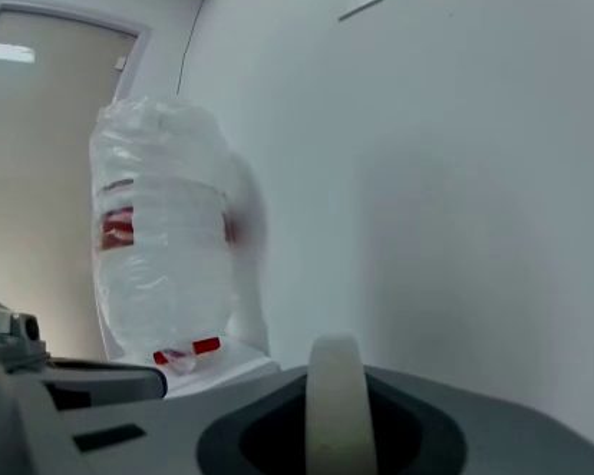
Find the real distance, not the image one, between the spot at (309, 299) and the spot at (452, 247).
approx 0.213 m
Which would the camera see as farther away: the spot at (452, 247) or the spot at (380, 210)?
It would be the spot at (380, 210).
Depth to the spot at (531, 231), please.
Maybe 0.133 m.
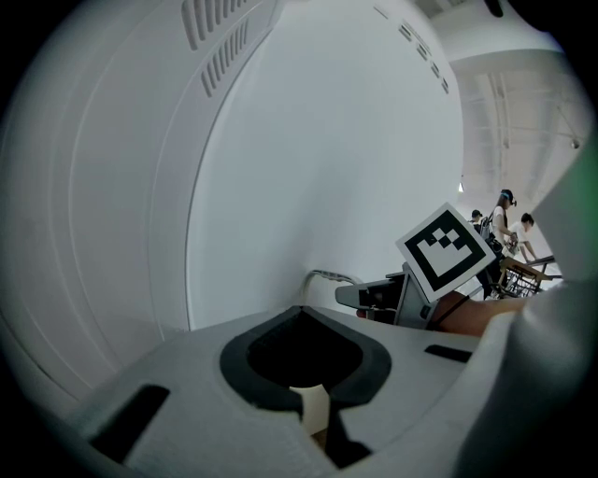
Find the real distance, not the image one, between the spot at (217, 319) and the spot at (282, 302).
approx 0.165 m
Which would the camera see as farther away: the spot at (253, 203) or the spot at (282, 302)?
It would be the spot at (282, 302).
Depth to the spot at (336, 135), please.
Maybe 0.248 m.
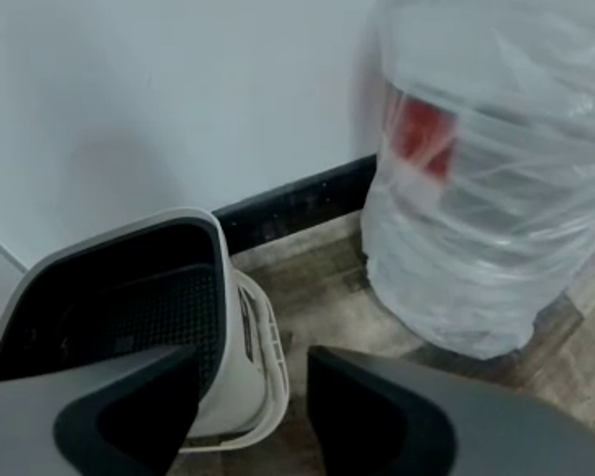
Find the real distance, not the image one, between the spot at (51, 54) and the spot at (66, 245).
approx 0.290 m
Which would the camera see as farther away: the spot at (458, 186) or the spot at (375, 193)?
It would be the spot at (375, 193).
Depth to the spot at (440, 170), please.
Maybe 0.173 m.
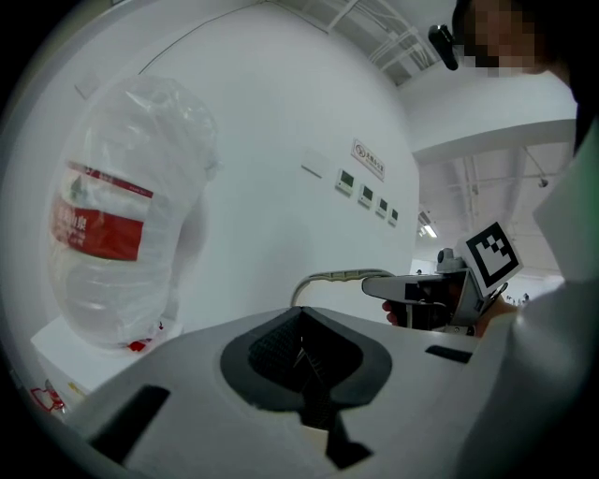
Find the real distance, not the image one, between the spot at (325, 117) and the spot at (181, 275).
approx 0.779 m
Which would the camera see as farther away: the spot at (181, 275) or the spot at (329, 319)?
It would be the spot at (181, 275).
Depth to the spot at (404, 299), please.
Maybe 0.139 m.
